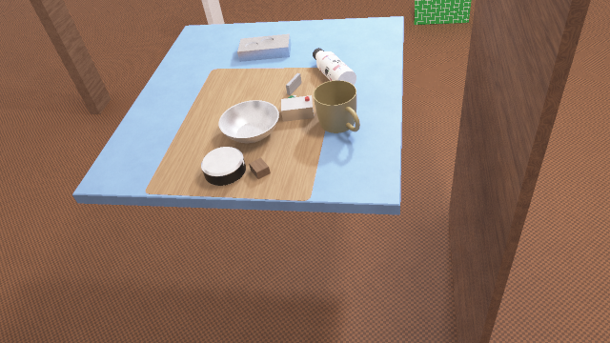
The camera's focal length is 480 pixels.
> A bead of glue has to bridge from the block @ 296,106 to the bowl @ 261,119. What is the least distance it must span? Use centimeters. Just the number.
1.1
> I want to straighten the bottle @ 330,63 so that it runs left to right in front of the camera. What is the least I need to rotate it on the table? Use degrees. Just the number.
65
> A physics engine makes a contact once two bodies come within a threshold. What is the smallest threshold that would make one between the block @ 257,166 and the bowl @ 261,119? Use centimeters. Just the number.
4.9
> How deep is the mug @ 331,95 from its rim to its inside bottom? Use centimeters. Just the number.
7.3
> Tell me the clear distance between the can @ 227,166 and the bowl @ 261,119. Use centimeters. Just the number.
2.1
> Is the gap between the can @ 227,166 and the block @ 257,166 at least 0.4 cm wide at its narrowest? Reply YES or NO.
YES
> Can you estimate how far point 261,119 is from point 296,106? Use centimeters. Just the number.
8.5
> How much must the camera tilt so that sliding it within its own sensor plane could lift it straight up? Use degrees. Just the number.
43
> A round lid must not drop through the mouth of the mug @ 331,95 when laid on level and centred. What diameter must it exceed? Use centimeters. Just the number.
8.7
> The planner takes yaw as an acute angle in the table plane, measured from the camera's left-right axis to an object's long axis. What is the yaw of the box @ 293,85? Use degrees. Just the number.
60
